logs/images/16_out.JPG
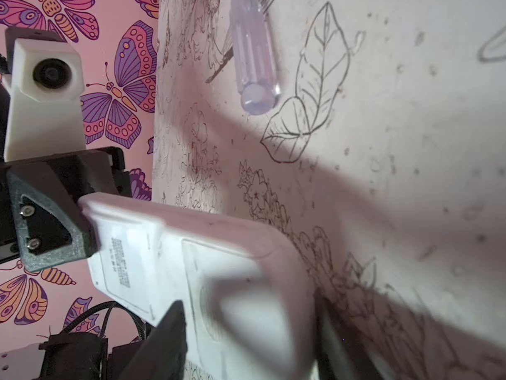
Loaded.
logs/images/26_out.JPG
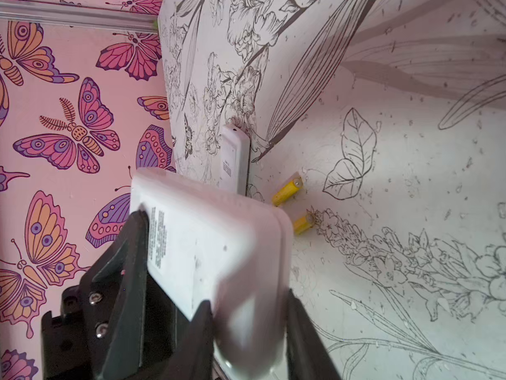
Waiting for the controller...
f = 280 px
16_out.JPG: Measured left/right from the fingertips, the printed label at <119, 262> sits 6.3 centimeters to the left.
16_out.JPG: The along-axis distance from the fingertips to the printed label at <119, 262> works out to 4.2 centimeters.
